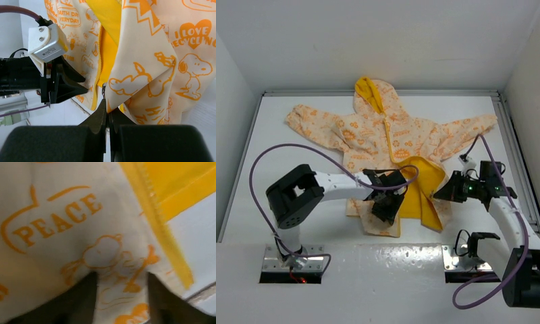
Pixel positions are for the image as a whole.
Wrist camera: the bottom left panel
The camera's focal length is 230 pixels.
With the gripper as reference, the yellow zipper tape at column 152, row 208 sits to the right.
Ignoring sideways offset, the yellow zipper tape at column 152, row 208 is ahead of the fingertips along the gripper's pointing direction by 0.5 in.
